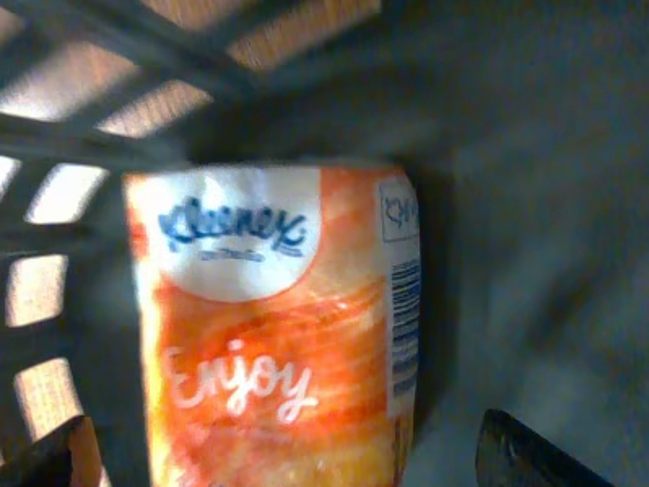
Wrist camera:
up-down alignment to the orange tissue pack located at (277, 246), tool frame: 0.031 m up
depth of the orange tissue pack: 0.096 m
